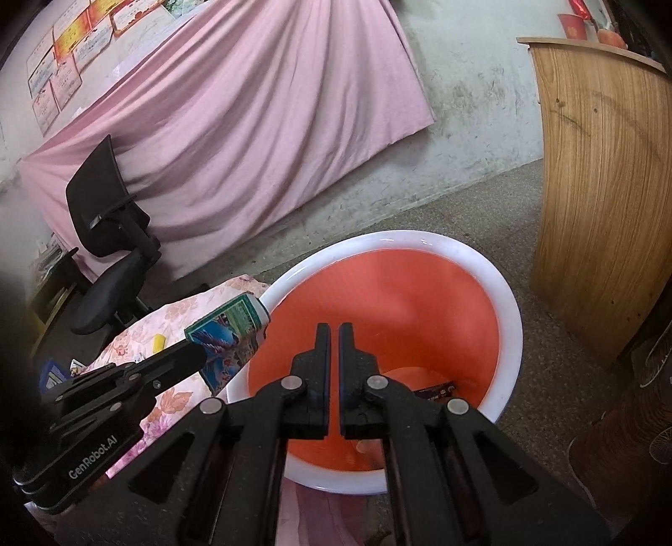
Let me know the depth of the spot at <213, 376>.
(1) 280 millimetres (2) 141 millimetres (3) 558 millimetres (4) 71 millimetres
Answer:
2
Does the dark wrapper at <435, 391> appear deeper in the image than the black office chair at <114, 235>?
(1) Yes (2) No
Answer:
2
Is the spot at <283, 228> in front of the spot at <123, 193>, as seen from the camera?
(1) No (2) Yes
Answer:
1
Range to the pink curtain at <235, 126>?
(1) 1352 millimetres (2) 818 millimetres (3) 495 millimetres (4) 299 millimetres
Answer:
2
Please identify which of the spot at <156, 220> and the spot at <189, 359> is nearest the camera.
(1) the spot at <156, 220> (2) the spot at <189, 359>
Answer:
2
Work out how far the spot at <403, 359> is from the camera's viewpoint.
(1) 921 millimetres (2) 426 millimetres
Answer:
2
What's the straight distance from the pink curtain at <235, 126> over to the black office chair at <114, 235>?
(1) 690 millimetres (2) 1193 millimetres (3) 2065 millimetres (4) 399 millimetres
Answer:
1
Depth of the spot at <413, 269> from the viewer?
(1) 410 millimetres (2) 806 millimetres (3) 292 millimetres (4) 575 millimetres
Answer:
3
